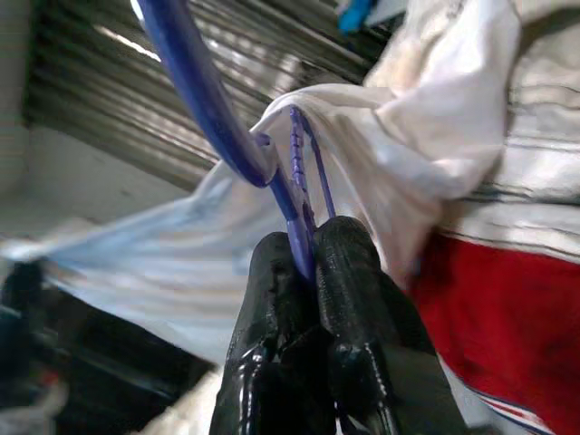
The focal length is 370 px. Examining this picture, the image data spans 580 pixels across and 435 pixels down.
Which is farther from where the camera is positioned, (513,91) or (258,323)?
(513,91)

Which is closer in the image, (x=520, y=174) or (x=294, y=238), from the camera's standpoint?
(x=294, y=238)

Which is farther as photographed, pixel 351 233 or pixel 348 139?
pixel 348 139

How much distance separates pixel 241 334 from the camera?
6.4cm

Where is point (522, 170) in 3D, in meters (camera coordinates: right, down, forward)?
(0.136, -0.024, 0.214)

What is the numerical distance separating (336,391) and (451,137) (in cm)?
22.9

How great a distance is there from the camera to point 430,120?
0.250 m

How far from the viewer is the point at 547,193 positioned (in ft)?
0.639

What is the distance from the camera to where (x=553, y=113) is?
218 mm

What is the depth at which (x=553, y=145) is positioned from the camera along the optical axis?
0.209m

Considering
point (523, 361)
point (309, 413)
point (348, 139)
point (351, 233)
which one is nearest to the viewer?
point (309, 413)

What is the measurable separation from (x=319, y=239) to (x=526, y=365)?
14.4cm

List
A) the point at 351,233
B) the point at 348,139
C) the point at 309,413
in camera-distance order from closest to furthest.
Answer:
the point at 309,413 → the point at 351,233 → the point at 348,139

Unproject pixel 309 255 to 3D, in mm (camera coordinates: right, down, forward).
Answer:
(4, 9, 78)

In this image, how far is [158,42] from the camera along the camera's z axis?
5.0 cm

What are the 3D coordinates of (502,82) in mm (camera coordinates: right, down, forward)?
(134, -82, 231)

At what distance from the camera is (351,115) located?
0.235 m

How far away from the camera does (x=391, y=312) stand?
0.205 feet

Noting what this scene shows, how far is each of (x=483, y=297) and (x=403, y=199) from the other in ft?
0.251

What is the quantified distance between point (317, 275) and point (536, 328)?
14.7cm

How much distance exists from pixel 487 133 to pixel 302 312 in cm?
22.8

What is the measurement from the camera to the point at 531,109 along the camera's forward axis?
226mm

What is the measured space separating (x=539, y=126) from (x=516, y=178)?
0.036m
